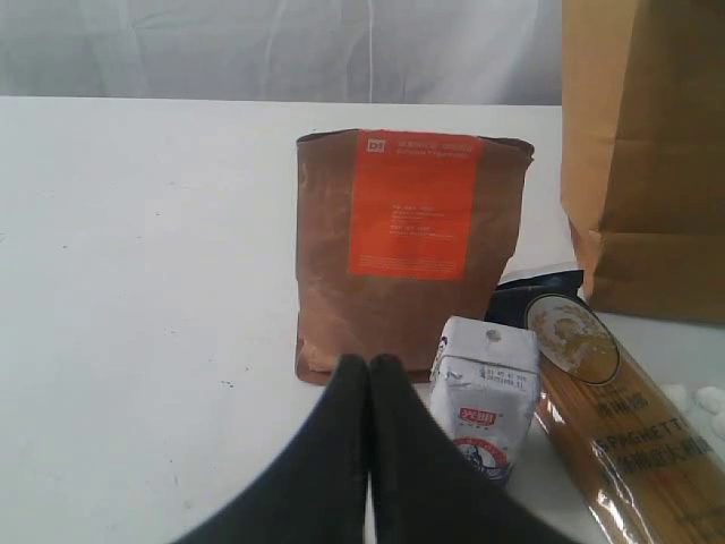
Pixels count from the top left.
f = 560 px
Q: Estimate depth: the spot at pixel <209, 177>. Use a full sentence.
A: The camera is separated from the spot at pixel <209, 177> by 22.4 inches.
Q: How far is the spot at pixel <683, 27> located from the spot at pixel <538, 445>? Use a full sentence.
A: distance from the spot at pixel <683, 27> to the spot at pixel <538, 445> is roughly 9.7 inches
Q: how far the spot at pixel <662, 372> from the spot at pixel <209, 177>
Use a full sentence.
A: Between the spot at pixel <662, 372> and the spot at pixel <209, 177>, the distance is 17.1 inches.
Q: depth of the spot at pixel <236, 124>
Use a full sentence.
A: As far as I can tell, the spot at pixel <236, 124> is 26.5 inches from the camera.
Q: How far does the spot at pixel <182, 425> lie from the point of view of this shot? Use a full sentence.
A: The estimated depth of the spot at pixel <182, 425> from the camera is 13.3 inches.
